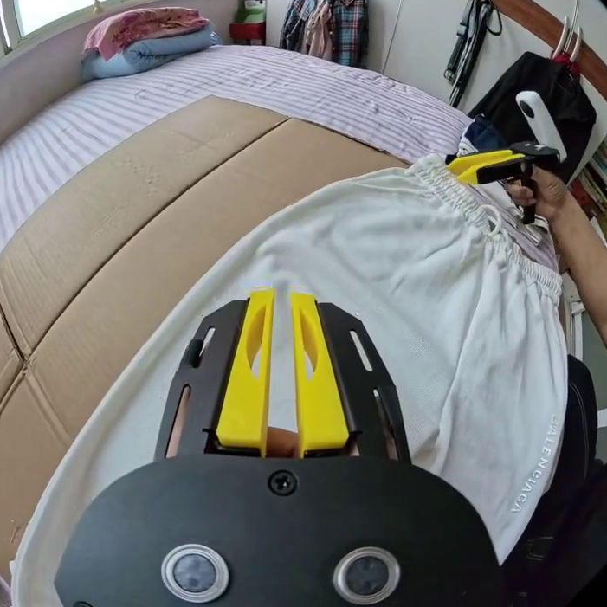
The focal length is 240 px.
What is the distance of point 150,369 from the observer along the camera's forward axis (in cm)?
21.8

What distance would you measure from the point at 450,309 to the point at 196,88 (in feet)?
2.898

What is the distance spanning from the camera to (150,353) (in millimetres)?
224

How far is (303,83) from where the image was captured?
1.977 ft

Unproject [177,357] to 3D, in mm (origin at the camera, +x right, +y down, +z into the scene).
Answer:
(-130, 57, 227)

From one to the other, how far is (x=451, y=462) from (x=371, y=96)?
3.110ft

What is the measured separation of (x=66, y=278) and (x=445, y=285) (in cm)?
53.3

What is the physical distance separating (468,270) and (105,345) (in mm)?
499

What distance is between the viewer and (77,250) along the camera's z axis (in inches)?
10.09

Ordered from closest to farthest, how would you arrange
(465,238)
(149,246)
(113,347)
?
(113,347)
(149,246)
(465,238)

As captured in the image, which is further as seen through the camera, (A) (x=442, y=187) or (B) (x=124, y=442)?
(A) (x=442, y=187)

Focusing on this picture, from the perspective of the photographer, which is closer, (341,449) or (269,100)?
(341,449)

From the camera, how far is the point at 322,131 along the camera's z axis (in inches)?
17.39

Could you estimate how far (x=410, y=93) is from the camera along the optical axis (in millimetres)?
695

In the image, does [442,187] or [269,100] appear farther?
[269,100]

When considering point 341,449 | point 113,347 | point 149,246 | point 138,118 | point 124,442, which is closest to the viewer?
point 341,449

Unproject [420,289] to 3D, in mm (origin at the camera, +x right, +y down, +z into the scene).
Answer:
(152, -17, 299)

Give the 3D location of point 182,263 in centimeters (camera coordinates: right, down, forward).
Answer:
(-15.0, -5.0, 27.7)

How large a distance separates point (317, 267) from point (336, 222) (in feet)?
0.268

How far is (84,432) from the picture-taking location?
0.571 feet

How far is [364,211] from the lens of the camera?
1.132 ft

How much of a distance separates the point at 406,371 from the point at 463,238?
241mm

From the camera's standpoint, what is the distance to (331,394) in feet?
0.254
